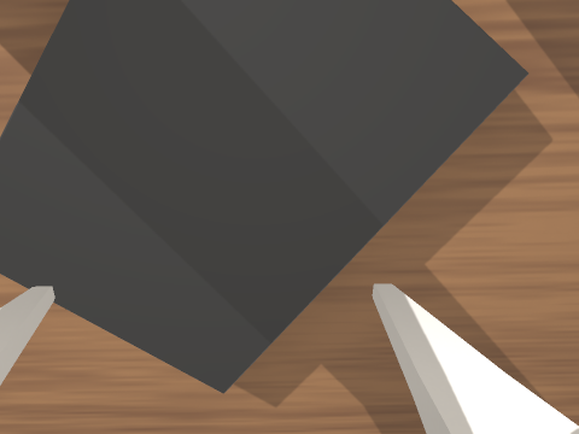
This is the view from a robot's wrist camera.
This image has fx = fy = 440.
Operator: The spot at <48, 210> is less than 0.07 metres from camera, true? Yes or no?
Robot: No
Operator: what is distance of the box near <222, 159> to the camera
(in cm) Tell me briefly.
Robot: Measured from the camera, the box near <222, 159> is 18 centimetres away.
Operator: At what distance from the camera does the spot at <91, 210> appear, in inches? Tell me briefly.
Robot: In camera coordinates, the spot at <91, 210> has a depth of 7 inches.
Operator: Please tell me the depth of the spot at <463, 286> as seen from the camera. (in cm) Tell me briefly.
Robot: Relative to the camera, the spot at <463, 286> sits at a depth of 25 centimetres.
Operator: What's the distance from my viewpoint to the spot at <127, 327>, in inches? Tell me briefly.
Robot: The camera sees the spot at <127, 327> at a depth of 8 inches.
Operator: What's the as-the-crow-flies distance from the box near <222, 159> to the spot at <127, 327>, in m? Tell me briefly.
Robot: A string stretched from the box near <222, 159> to the spot at <127, 327> would measure 0.10 metres.
